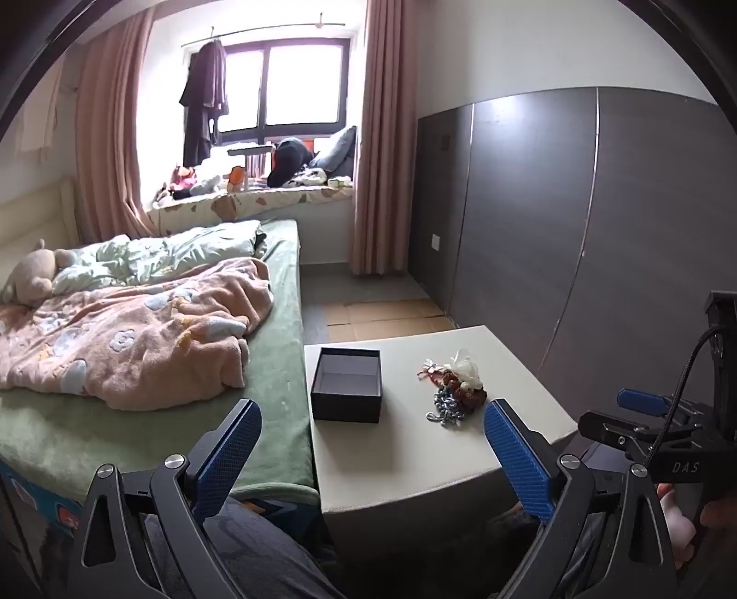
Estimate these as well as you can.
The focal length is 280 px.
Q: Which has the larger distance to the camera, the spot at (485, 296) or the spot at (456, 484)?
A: the spot at (485, 296)
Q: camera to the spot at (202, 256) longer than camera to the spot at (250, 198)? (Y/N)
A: N
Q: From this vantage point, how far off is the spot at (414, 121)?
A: roughly 1.54 m
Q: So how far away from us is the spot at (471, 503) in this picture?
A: roughly 0.38 m
